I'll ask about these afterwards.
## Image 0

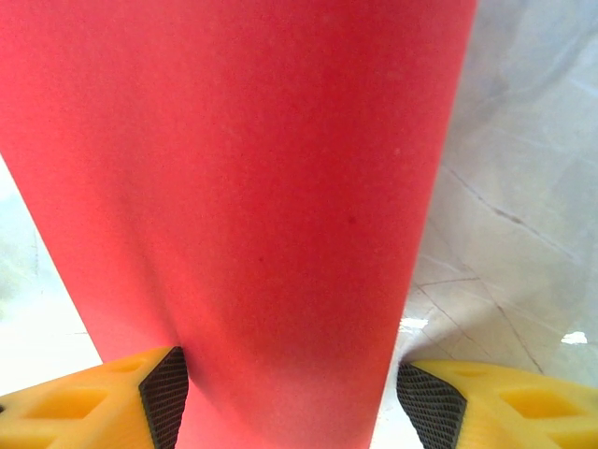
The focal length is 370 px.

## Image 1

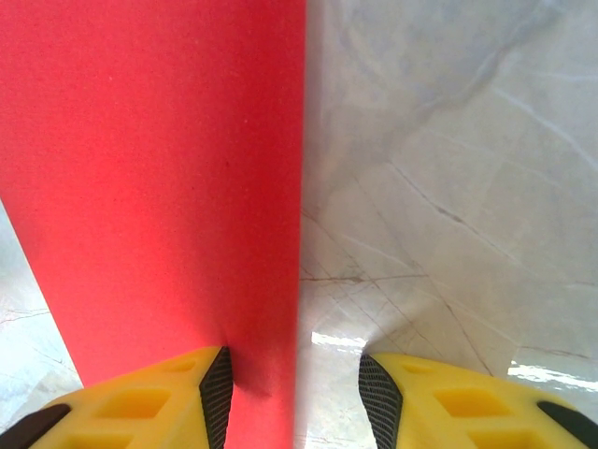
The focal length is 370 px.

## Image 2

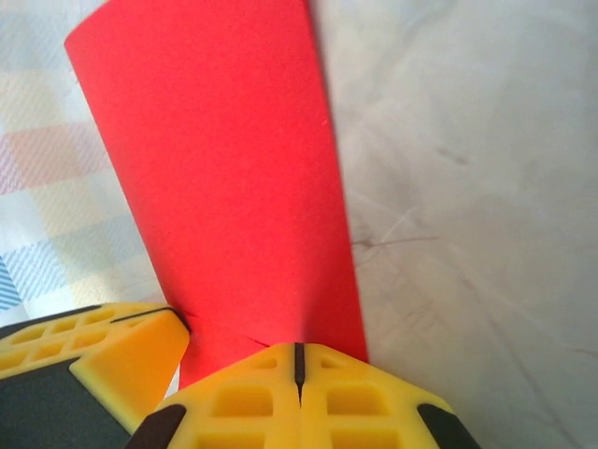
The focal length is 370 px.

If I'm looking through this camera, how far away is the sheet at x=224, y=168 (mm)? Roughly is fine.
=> ~91 mm
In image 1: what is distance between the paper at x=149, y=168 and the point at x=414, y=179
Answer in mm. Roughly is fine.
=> ~55 mm
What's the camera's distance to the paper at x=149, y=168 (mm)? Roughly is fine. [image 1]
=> ~80 mm
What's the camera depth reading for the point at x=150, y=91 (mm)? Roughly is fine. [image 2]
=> ~102 mm
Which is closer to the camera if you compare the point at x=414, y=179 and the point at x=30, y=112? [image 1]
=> the point at x=414, y=179
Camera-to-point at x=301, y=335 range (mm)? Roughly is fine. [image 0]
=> ~78 mm
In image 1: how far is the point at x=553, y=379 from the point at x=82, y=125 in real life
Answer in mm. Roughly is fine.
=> ~112 mm
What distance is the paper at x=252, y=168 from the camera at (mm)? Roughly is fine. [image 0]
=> ~60 mm
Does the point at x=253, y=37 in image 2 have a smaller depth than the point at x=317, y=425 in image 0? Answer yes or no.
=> yes
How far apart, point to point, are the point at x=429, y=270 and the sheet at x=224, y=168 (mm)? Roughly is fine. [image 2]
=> ~54 mm
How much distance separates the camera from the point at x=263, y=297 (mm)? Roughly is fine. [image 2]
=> ~100 mm
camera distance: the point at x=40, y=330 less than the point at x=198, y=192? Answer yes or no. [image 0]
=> no
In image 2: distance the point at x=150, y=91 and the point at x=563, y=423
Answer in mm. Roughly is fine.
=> ~116 mm
